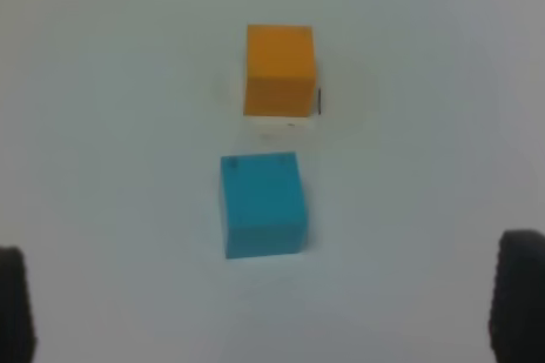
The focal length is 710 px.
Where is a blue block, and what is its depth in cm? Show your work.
Location: (261, 203)
Endpoints: (261, 154), (268, 254)
Span in pixels = √((268 − 261)² + (254 − 154)²) = 100 px
Actual span ≈ 5.3 cm
Depth = focal length × actual span ÷ span in pixels = 710 × 5.3 ÷ 100 = 37.6 cm
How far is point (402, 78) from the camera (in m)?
0.46
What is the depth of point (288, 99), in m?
0.42
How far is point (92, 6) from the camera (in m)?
0.49
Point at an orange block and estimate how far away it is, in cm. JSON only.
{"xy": [278, 68], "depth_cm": 40.9}
